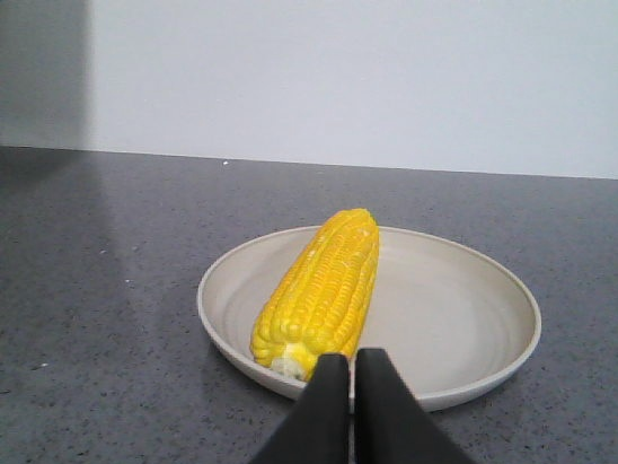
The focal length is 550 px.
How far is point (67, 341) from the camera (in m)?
0.292
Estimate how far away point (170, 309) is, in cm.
32.3
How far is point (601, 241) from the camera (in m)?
0.462
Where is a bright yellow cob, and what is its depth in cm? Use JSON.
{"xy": [311, 316], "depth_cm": 27.0}
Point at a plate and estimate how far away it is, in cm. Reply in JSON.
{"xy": [455, 318], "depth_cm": 32.4}
